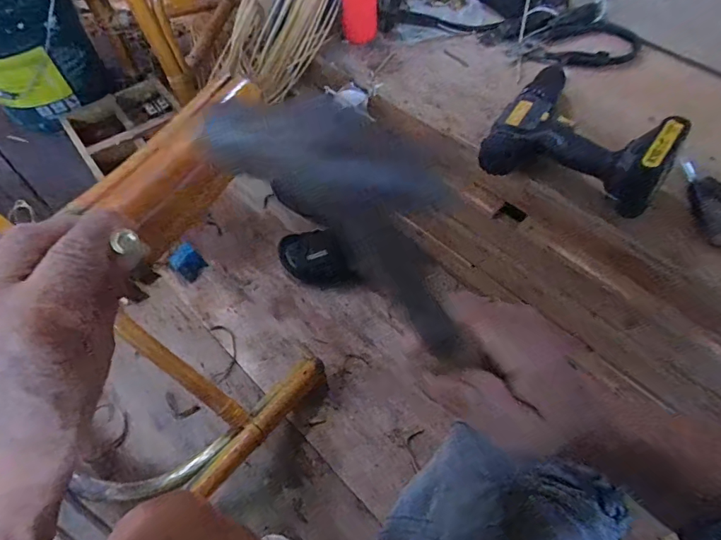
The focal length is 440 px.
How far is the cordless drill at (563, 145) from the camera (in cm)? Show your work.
Edge pixels: (502, 110), (664, 178)
Actual size ≈ 21.7 cm
Apparent size = √((664 − 502)² + (178 − 110)²) = 176 px
Distance = focal length × actual size ÷ apparent size = 440 × 21.7 ÷ 176 = 54.2 cm
